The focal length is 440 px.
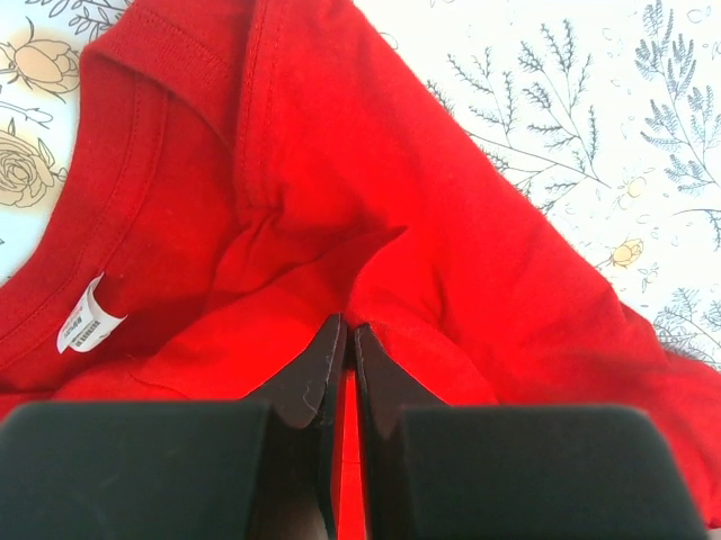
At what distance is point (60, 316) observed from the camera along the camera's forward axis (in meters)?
0.170

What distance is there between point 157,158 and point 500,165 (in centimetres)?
14.1

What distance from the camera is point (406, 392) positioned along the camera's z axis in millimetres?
84

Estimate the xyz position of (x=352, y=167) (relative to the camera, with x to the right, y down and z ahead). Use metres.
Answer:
(0.000, -0.041, 0.170)

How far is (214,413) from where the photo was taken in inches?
1.31

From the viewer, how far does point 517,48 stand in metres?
0.174

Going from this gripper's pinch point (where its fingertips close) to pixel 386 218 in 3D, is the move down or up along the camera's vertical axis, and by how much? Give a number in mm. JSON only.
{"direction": "up", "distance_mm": 41}

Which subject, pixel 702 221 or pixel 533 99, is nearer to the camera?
pixel 533 99

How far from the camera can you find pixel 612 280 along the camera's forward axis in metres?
0.246

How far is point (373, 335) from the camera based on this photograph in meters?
0.122

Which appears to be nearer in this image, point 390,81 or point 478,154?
point 390,81

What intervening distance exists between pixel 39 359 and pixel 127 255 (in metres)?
0.059

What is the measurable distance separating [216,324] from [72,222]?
0.064 metres

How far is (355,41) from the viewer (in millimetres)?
151

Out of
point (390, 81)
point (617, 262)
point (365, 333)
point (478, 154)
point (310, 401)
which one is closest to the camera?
point (310, 401)

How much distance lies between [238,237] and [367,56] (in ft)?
0.270

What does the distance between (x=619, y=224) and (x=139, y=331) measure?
237 mm

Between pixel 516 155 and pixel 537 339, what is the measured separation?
4.23 inches

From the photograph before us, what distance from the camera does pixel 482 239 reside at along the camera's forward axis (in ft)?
0.664

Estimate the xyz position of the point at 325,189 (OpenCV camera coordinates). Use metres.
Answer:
(-0.010, -0.033, 0.171)

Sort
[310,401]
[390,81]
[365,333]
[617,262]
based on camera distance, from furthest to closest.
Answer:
[617,262] → [390,81] → [365,333] → [310,401]

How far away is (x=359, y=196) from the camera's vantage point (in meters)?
0.176

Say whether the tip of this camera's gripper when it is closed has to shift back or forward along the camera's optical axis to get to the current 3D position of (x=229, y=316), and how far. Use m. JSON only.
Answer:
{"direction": "forward", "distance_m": 0.028}

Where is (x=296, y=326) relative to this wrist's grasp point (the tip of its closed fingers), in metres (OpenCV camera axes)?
(-0.021, 0.004, 0.033)

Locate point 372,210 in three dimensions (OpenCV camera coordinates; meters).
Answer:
(0.008, -0.026, 0.181)

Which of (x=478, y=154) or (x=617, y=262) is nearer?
(x=478, y=154)

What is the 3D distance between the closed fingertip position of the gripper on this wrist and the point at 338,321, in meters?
0.014
